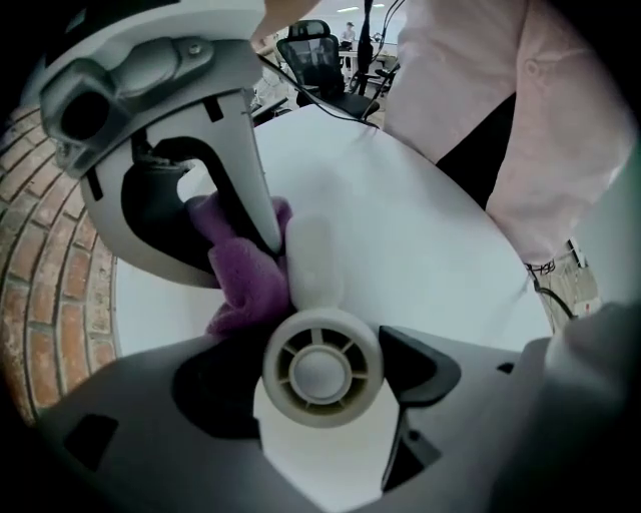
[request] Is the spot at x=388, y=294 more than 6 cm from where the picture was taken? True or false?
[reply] true
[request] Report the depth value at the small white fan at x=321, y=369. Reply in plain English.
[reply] 7.3 cm, roughly.
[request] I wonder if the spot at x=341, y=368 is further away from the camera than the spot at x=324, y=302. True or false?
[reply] false
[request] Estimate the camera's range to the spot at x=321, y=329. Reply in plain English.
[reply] Depth: 8.3 cm.
